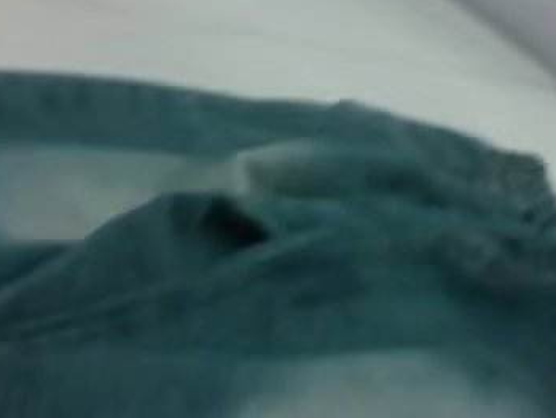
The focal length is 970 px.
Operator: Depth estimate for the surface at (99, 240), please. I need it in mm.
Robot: 320 mm
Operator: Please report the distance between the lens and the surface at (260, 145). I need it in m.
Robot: 0.50 m
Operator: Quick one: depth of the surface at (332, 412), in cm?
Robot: 34 cm
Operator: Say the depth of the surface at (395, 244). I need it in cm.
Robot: 45 cm
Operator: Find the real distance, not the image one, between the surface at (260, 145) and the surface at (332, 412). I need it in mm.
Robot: 193 mm
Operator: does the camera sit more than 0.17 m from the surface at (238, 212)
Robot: yes
